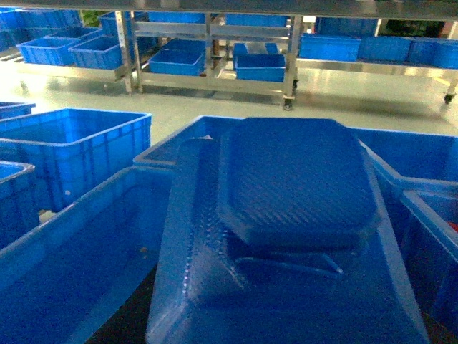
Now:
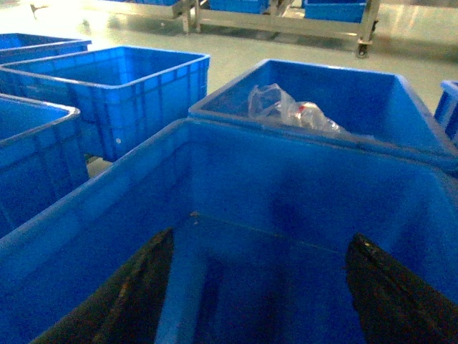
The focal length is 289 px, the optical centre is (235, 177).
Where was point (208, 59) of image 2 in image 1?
[150, 117]
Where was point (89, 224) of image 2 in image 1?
[53, 252]
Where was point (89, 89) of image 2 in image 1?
[39, 147]
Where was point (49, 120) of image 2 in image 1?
[2, 176]
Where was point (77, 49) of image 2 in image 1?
[21, 111]
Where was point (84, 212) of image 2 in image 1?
[49, 242]
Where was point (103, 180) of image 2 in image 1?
[65, 216]
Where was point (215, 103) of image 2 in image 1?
[157, 153]
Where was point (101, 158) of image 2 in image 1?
[49, 211]
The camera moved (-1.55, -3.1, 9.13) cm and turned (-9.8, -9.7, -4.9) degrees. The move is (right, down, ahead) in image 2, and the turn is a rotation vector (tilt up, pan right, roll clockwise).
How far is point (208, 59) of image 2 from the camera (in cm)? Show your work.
Same point in image 1: (150, 117)
Lens distortion: small
With the camera's turn undone = (150, 117) rotated by (9.8, 9.7, 4.9) degrees = (206, 61)
Disparity in x = 206 − 208 = -2 px, too small to triangulate
Estimated depth ≈ 82.5 cm
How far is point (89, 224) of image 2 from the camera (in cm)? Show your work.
Same point in image 1: (53, 252)
Lens distortion: small
With the camera's turn undone = (53, 252) rotated by (9.8, 9.7, 4.9) degrees = (116, 185)
Disparity in y = 185 − 224 = -39 px
Pixels from centre = 185 − 177 = 8 px
Depth = (focal length × move down − pixels from centre × move ahead) / disparity = (289 × (-3.1) − 8 × 9.13) / (-39) = (-895.9 − 73.04) / (-39) = -968.94 / (-39) = 24.8 cm
